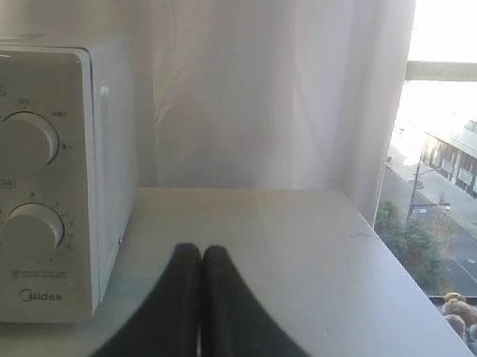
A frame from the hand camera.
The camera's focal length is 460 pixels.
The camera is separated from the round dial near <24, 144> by 33.3 centimetres.
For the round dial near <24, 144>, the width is 5.0 centimetres.
